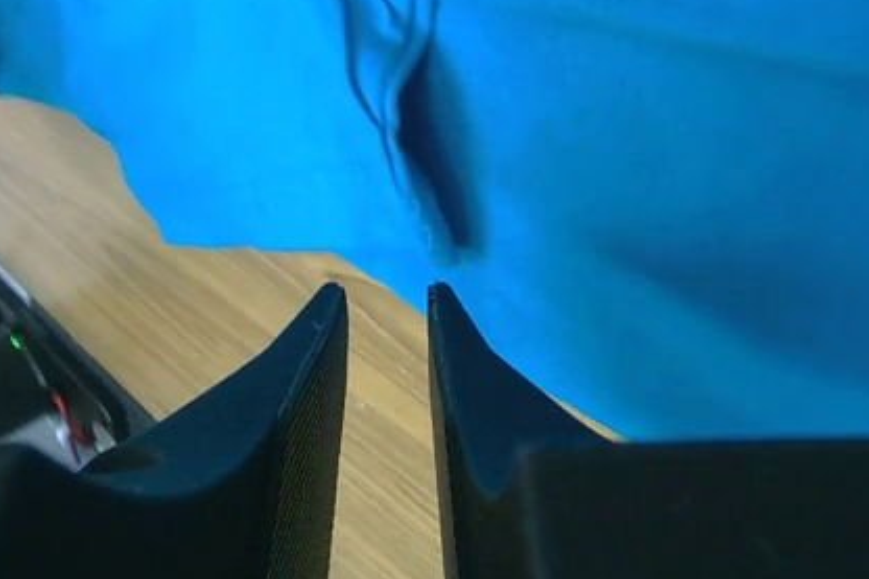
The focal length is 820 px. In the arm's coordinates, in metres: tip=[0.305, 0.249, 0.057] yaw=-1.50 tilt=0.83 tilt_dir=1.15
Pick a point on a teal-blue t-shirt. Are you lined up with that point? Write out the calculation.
Teal-blue t-shirt: at (642, 13)
Where the gripper would land if lowered vertically: (504, 224)
Offset right in the picture ≈ 0.027 m
Offset up in the picture ≈ 0.051 m
Picture right, in the arm's axes = (cos(yaw), sin(yaw)) = (cos(-1.50), sin(-1.50)) = (0.071, -0.997)
Picture up, in the arm's axes = (-sin(yaw), cos(yaw)) = (0.997, 0.071)
Move = offset right × picture right + offset up × picture up = 0.027 × (0.071, -0.997) + 0.051 × (0.997, 0.071) = (0.053, -0.023) m
Target = tip + move = (0.305, 0.249) + (0.053, -0.023) = (0.358, 0.226) m
Distance to move = √(0.053² + (-0.023)²) = 0.058 m
Lined up (within 0.02 m)? 0.058 ≥ 0.02, so no
